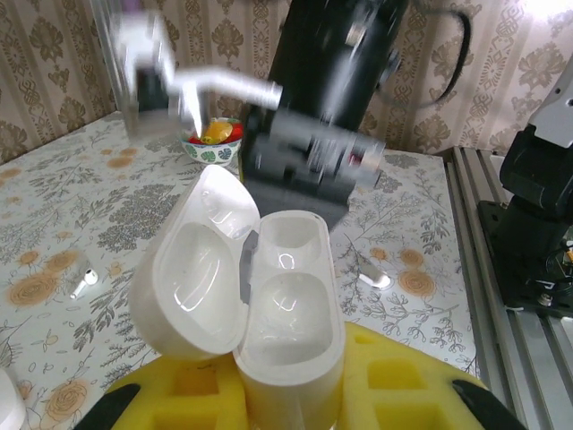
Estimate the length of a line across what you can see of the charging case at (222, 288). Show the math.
Real size ≈ 3.9 cm
Edge pixels: (147, 250), (343, 349)
Size in pixels = √((343 − 147)² + (349 − 250)²) = 220 px
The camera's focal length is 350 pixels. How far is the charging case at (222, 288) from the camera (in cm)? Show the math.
Depth = focal length × real size ÷ size in pixels = 350 × 3.9 ÷ 220 = 6.2 cm
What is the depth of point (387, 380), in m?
0.070
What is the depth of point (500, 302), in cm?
36.0
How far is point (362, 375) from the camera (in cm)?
6.4
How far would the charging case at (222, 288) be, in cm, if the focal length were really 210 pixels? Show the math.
Depth = focal length × real size ÷ size in pixels = 210 × 3.9 ÷ 220 = 3.7 cm
